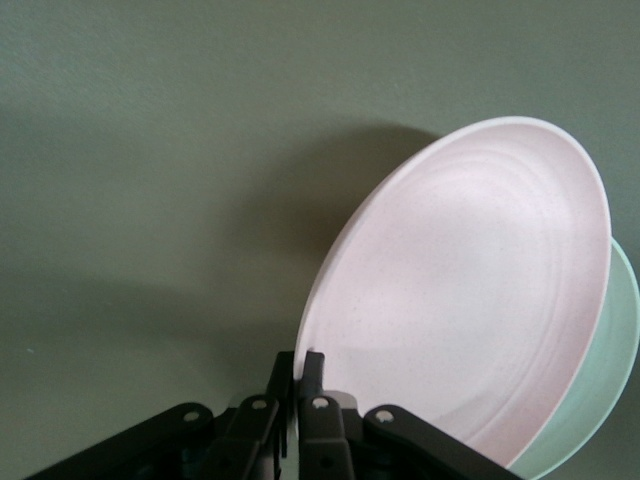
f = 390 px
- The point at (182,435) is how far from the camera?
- 10.5 centimetres.
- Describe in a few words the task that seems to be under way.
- picking up or moving dishes
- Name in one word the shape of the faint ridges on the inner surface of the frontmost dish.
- circular
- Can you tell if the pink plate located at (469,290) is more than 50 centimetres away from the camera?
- No
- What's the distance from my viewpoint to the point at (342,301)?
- It's about 17.6 centimetres away.
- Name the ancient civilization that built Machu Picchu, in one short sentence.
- The Inca built Machu Picchu.
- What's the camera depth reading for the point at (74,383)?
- It's about 21.0 centimetres away.
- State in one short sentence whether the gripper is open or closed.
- The gripper is nearly closed.
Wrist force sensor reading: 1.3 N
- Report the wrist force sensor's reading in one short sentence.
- The wrist force sensor reads 1.3 N.
